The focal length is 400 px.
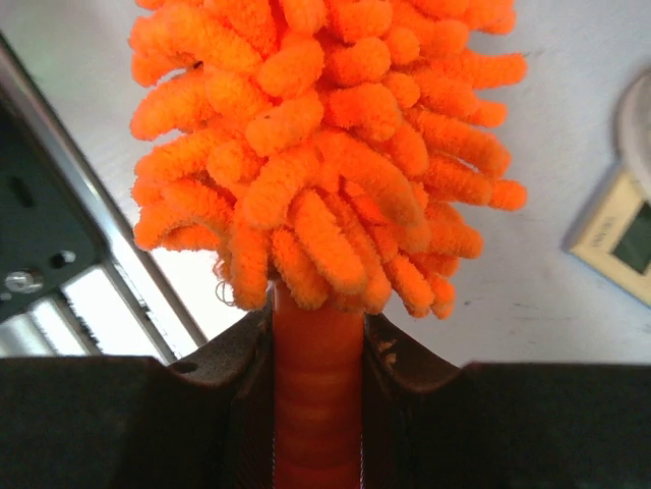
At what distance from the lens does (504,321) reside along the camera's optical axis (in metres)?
0.215

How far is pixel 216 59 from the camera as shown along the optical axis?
77mm

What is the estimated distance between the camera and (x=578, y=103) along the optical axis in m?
0.211

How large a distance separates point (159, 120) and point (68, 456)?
0.230ft

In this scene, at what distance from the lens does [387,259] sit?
90mm

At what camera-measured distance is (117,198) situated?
0.197 meters

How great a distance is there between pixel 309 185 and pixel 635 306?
0.739 ft

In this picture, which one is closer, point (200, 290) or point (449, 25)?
point (449, 25)

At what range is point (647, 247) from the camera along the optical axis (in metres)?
0.203

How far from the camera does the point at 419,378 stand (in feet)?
0.239

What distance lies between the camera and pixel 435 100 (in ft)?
0.296

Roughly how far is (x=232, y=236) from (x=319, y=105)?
32mm

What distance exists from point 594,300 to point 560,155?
3.17 inches

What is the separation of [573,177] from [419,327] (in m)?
0.114

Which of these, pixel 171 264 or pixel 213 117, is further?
pixel 171 264

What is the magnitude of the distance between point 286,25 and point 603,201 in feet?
0.639

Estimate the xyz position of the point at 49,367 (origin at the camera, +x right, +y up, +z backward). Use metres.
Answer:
(-0.024, -0.010, -0.035)

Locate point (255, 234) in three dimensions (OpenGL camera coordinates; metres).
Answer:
(-0.014, 0.003, -0.083)

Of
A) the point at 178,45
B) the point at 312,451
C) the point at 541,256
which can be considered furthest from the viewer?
the point at 541,256

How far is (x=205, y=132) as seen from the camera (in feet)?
0.272

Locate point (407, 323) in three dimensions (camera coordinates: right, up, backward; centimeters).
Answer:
(4.3, -3.9, -21.0)

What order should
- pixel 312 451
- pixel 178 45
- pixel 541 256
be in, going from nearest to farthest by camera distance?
pixel 178 45
pixel 312 451
pixel 541 256

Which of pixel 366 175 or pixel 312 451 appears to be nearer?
pixel 366 175
